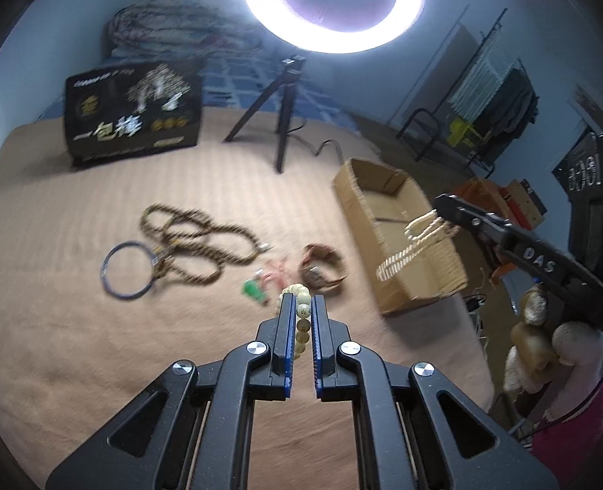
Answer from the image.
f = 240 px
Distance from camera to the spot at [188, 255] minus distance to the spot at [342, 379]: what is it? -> Measured from the camera, the spot at [188, 255] sits behind the spot at [342, 379] by 7.3 inches.
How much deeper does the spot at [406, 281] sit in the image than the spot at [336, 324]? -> The offset in depth of the spot at [406, 281] relative to the spot at [336, 324] is 10.0 inches.
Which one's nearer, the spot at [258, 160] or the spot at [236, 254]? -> Of the spot at [258, 160] and the spot at [236, 254], the camera is closer to the spot at [236, 254].
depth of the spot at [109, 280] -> The image puts the spot at [109, 280] at a depth of 7.9 inches.
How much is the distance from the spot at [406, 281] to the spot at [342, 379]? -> The distance of the spot at [406, 281] from the spot at [342, 379] is about 12.7 inches.
